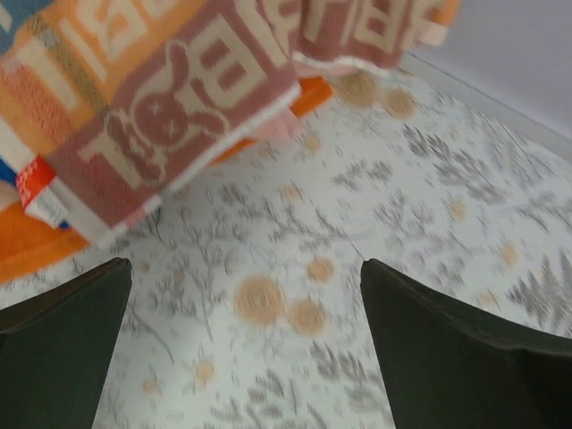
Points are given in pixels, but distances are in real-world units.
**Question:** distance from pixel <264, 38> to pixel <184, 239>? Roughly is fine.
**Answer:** 0.16m

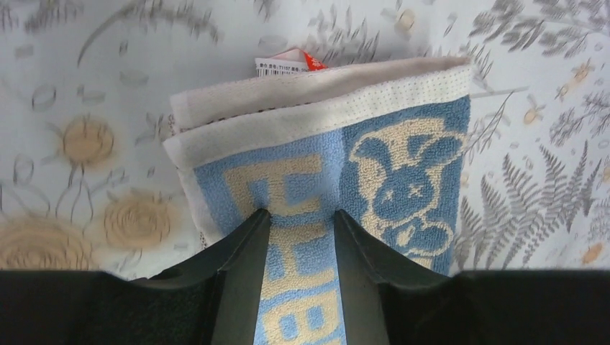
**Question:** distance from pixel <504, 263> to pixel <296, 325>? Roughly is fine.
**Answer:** 0.18m

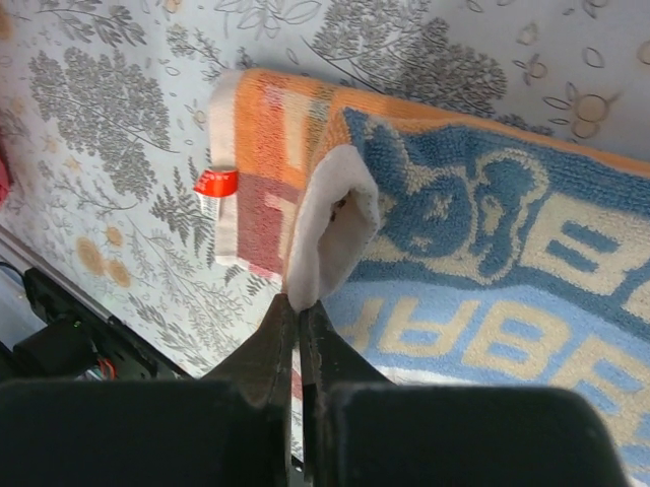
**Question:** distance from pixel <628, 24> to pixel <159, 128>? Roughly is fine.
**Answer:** 0.25m

